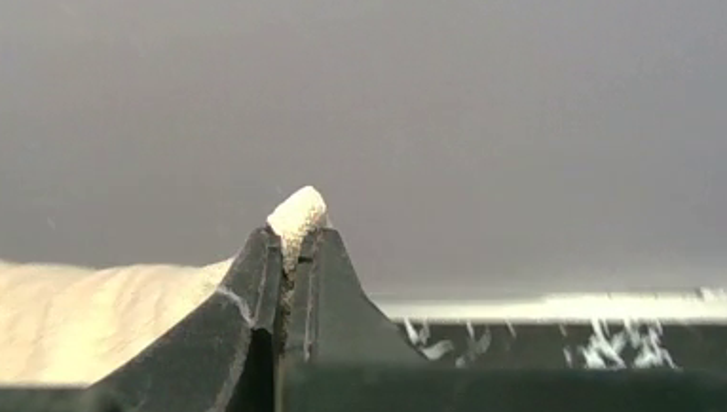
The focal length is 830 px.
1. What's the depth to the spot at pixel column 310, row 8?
43.2 cm
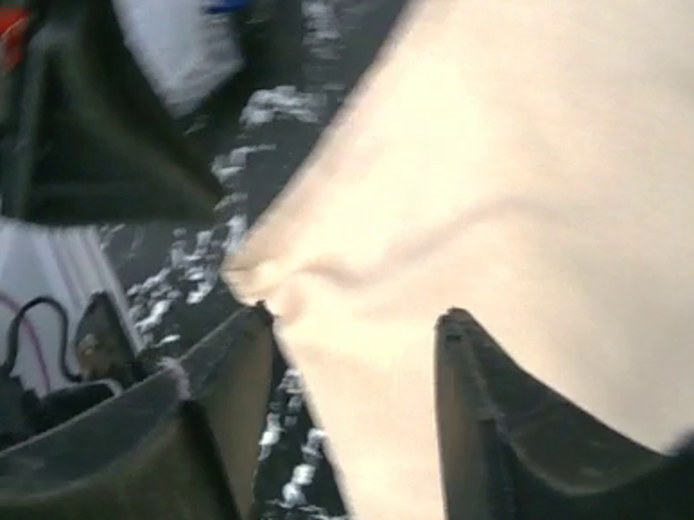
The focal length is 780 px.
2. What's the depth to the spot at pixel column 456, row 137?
32.1 cm
